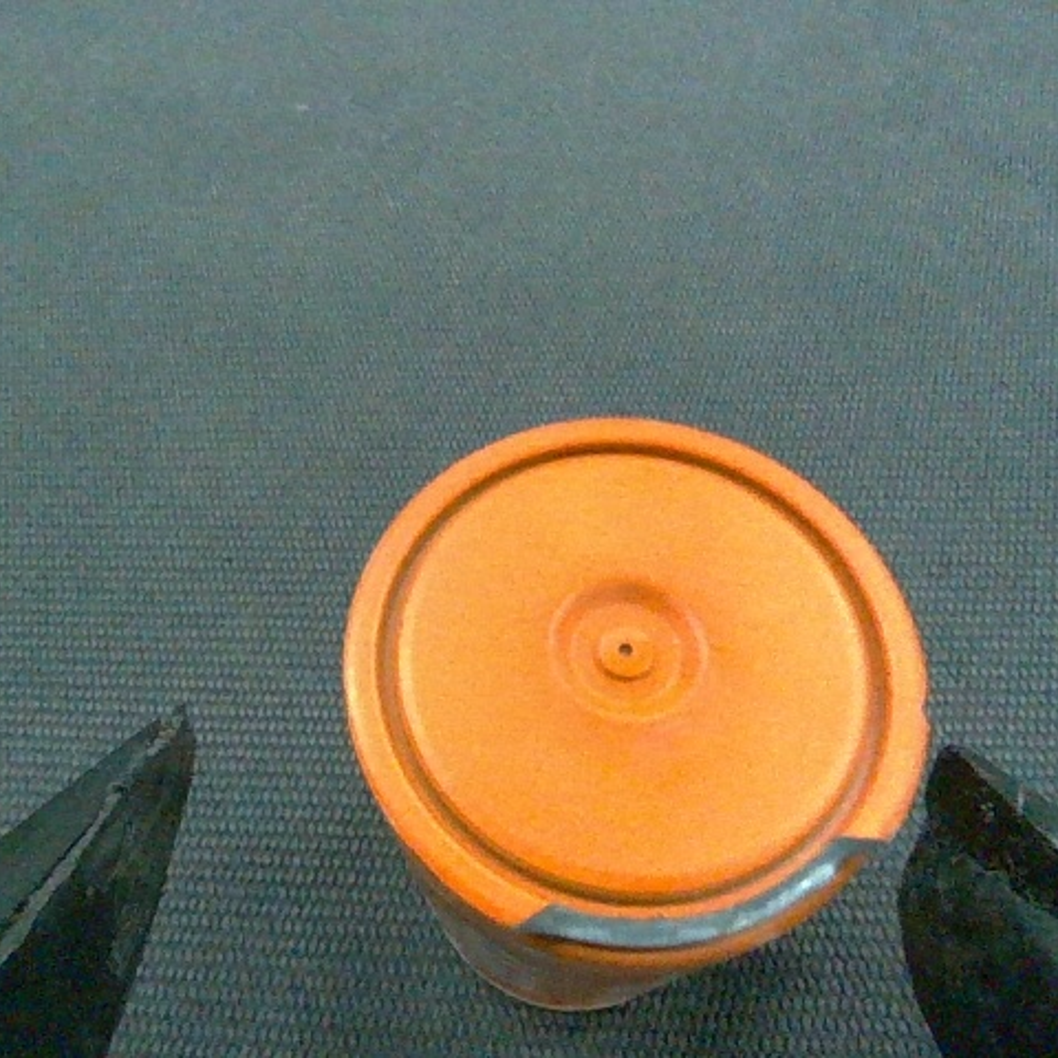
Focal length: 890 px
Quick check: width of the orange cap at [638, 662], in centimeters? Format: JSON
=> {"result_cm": 4.7}
